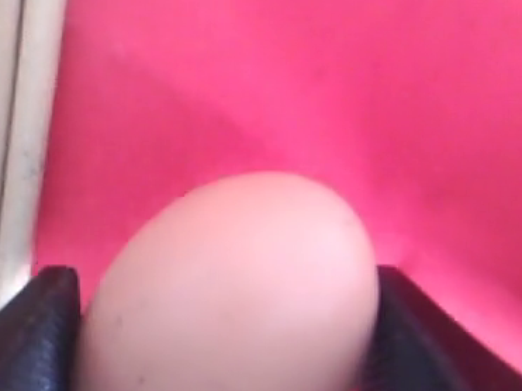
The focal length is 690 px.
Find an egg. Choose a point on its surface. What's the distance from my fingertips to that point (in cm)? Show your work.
Where the fingertips would meet: at (223, 318), depth ≈ 12.0 cm
Egg: at (228, 324), depth ≈ 9.7 cm
Forward = object depth - fingertip depth = 9.7 - 12.0 = -2.3 cm
Right of the fingertips ≈ 0.0 cm
Down from the fingertips ≈ -0.6 cm
Straight-line distance = √(forward² + right² + down²) = √((-2.3)² + 0.0² + (-0.6)²) = 2.4 cm
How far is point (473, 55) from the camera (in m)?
0.13
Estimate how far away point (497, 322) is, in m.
0.15
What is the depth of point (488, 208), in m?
0.14
